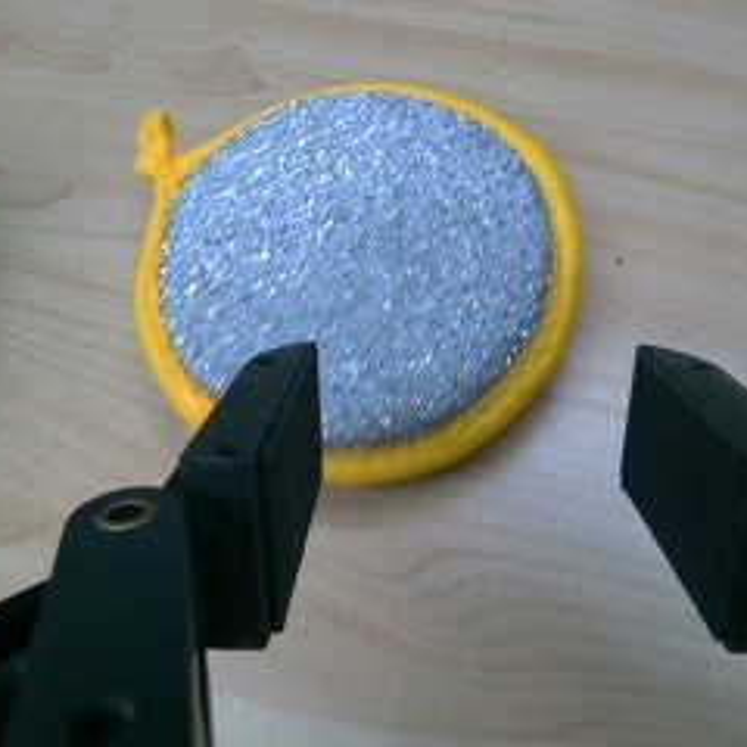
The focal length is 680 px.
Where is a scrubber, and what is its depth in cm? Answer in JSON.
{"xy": [362, 272], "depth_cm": 16.5}
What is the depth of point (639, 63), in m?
0.224
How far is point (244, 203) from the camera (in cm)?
17.8
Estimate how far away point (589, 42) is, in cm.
23.1
